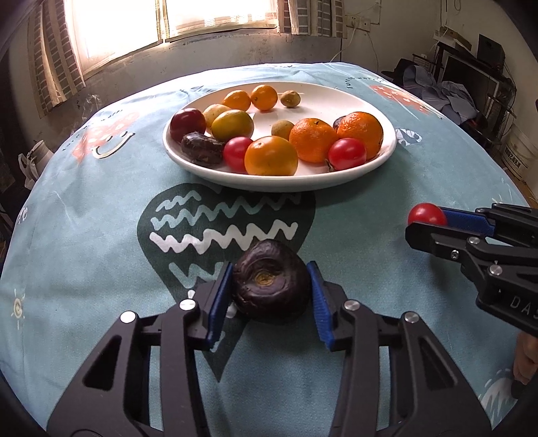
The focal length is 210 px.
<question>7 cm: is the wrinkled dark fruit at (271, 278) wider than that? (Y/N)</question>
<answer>N</answer>
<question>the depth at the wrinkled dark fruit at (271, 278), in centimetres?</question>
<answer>about 10.2 cm</answer>
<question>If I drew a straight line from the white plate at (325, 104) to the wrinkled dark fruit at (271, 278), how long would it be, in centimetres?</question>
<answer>about 26.2 cm</answer>
